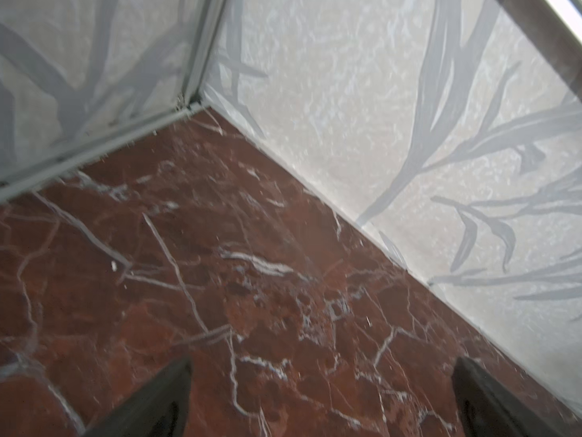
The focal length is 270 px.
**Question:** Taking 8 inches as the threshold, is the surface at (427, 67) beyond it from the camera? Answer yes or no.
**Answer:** Yes

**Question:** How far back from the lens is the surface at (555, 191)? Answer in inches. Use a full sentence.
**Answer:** The camera is separated from the surface at (555, 191) by 14.9 inches.

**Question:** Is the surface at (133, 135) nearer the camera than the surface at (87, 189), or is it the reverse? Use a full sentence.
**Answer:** Of the surface at (87, 189) and the surface at (133, 135), the one nearer the lens is the surface at (87, 189).

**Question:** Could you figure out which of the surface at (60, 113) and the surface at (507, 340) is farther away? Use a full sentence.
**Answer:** Ranking the surface at (60, 113) and the surface at (507, 340) by depth, the farther comes out as the surface at (507, 340).

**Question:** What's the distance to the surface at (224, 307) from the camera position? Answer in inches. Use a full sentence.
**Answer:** The picture puts the surface at (224, 307) at a depth of 11.8 inches.

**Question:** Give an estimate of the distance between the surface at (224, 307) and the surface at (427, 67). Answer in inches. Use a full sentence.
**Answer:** The vector from the surface at (224, 307) to the surface at (427, 67) has a length of 15.7 inches.

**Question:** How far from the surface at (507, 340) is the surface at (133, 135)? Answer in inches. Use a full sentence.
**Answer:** Going straight from the surface at (133, 135) to the surface at (507, 340) covers 31.3 inches.

